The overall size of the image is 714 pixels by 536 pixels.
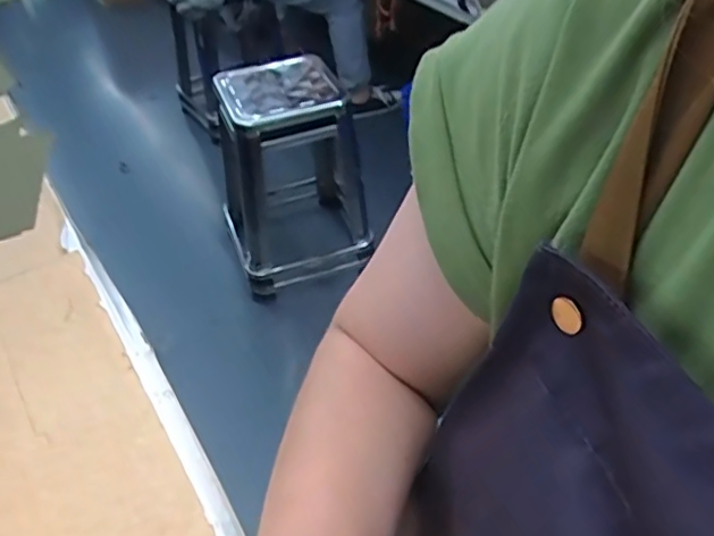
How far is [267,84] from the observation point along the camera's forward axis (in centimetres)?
158.0

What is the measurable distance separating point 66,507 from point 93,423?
85 mm

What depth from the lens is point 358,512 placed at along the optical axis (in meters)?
0.27

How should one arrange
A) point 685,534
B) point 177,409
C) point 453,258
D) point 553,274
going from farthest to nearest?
point 177,409 > point 453,258 > point 553,274 > point 685,534

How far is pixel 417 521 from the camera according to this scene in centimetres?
31.0

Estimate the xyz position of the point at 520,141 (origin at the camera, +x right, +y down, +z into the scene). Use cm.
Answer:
(5.5, -4.3, 22.5)

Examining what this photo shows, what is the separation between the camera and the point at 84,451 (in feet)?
2.02

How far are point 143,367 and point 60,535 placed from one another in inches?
7.22

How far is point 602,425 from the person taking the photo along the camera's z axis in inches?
7.81

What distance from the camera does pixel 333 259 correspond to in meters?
1.75

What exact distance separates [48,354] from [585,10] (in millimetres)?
653

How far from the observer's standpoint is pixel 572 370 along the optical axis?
0.673ft

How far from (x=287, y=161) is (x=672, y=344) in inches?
60.64

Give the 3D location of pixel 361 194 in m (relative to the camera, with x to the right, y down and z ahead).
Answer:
(0.011, -0.193, 1.731)

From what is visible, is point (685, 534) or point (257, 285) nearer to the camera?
point (685, 534)

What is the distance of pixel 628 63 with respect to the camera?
0.659ft

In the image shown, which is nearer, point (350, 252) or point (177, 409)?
point (177, 409)

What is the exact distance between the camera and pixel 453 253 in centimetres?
26.0

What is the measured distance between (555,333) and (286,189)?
181.1 cm

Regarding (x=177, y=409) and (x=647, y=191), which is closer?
(x=647, y=191)

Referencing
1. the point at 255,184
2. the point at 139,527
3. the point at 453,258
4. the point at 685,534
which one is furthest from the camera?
the point at 255,184

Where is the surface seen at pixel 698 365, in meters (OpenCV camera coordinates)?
(0.092, 0.026, 0.184)

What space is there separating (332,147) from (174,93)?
1.12 metres
